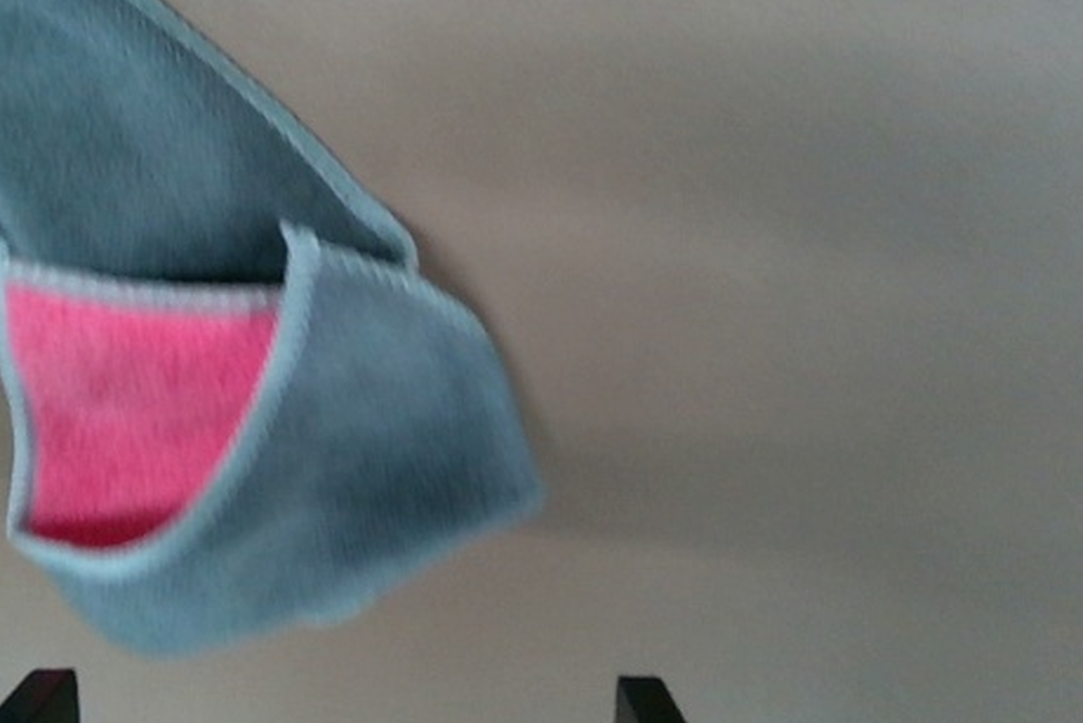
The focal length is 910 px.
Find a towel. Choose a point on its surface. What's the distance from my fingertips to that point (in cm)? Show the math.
Where the fingertips would meet: pixel (355, 695), depth ≈ 16.4 cm
Towel: pixel (264, 420), depth ≈ 19.3 cm
Forward = object depth − fingertip depth = 19.3 − 16.4 = 2.9 cm
Right of the fingertips ≈ -2.1 cm
Down from the fingertips ≈ -4.8 cm
Distance = √(forward² + right² + down²) = √(2.9² + (-2.1)² + (-4.8)²) = 6.0 cm
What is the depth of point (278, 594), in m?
0.23
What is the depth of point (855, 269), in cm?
23.2
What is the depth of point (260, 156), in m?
0.21
